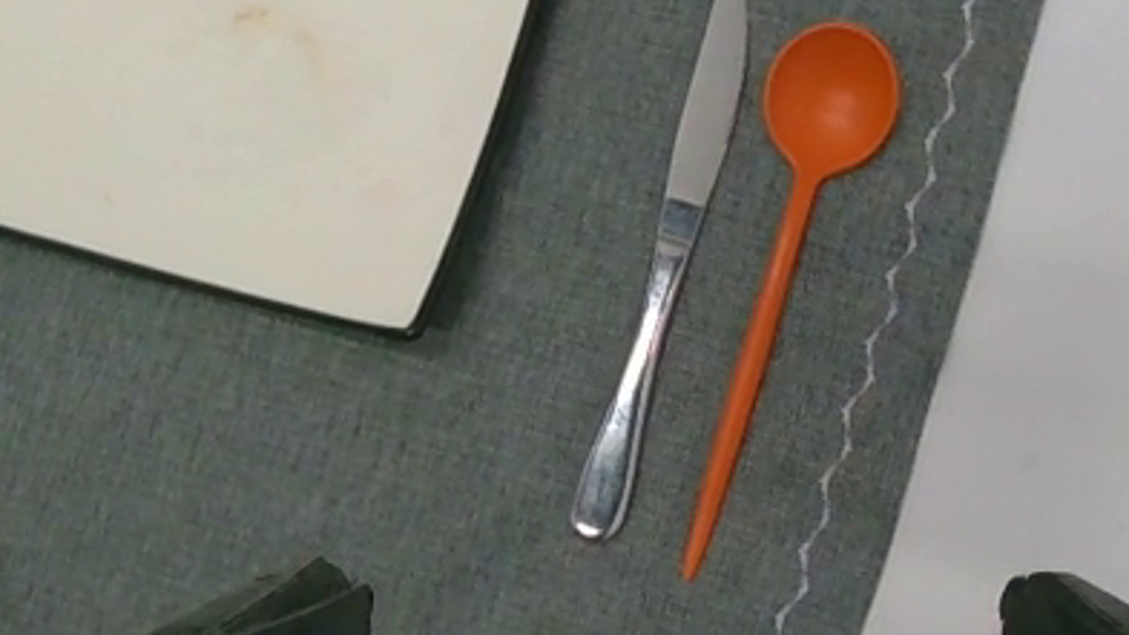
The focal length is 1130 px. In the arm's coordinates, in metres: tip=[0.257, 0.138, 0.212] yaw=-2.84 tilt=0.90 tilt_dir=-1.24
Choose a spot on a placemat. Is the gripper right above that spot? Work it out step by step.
Placemat: at (53, 446)
Going straight down, the gripper lands at: (718, 527)
Gap right in the image: about -0.216 m
Gap up in the image: about 0.024 m
Image right, in the arm's axes = (cos(yaw), sin(yaw)) = (cos(-2.84), sin(-2.84)) = (-0.955, -0.297)
Image up, in the arm's axes = (-sin(yaw), cos(yaw)) = (0.297, -0.955)
Move = gap right * image right + gap up * image up = -0.216 * (-0.955, -0.297) + 0.024 * (0.297, -0.955) = (0.213, 0.041) m
Target = tip + move = (0.257, 0.138) + (0.213, 0.041) = (0.470, 0.179) m
Length of the move = sqrt(0.213^2 + 0.041^2) = 0.217 m
Lined up (within 0.02 m)? 0.217 >= 0.02, so no
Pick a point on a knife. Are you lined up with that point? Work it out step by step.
Knife: at (711, 110)
Going straight down, the gripper lands at: (718, 527)
Gap right in the image: about -0.003 m
Gap up in the image: about 0.132 m
Image right, in the arm's axes = (cos(yaw), sin(yaw)) = (cos(-2.84), sin(-2.84)) = (-0.955, -0.297)
Image up, in the arm's axes = (-sin(yaw), cos(yaw)) = (0.297, -0.955)
Move = gap right * image right + gap up * image up = -0.003 * (-0.955, -0.297) + 0.132 * (0.297, -0.955) = (0.042, -0.125) m
Target = tip + move = (0.257, 0.138) + (0.042, -0.125) = (0.299, 0.013) m
Length of the move = sqrt(0.042^2 + (-0.125)^2) = 0.132 m
Lined up (within 0.02 m)? 0.132 >= 0.02, so no
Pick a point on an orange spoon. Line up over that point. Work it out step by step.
Orange spoon: at (831, 93)
Going straight down, the gripper lands at: (718, 527)
Gap right in the image: about 0.034 m
Gap up in the image: about 0.134 m
Image right, in the arm's axes = (cos(yaw), sin(yaw)) = (cos(-2.84), sin(-2.84)) = (-0.955, -0.297)
Image up, in the arm's axes = (-sin(yaw), cos(yaw)) = (0.297, -0.955)
Move = gap right * image right + gap up * image up = 0.034 * (-0.955, -0.297) + 0.134 * (0.297, -0.955) = (0.007, -0.138) m
Target = tip + move = (0.257, 0.138) + (0.007, -0.138) = (0.264, 0.000) m
Length of the move = sqrt(0.007^2 + (-0.138)^2) = 0.138 m
Lined up to begin with (within 0.02 m)? 0.138 >= 0.02, so no
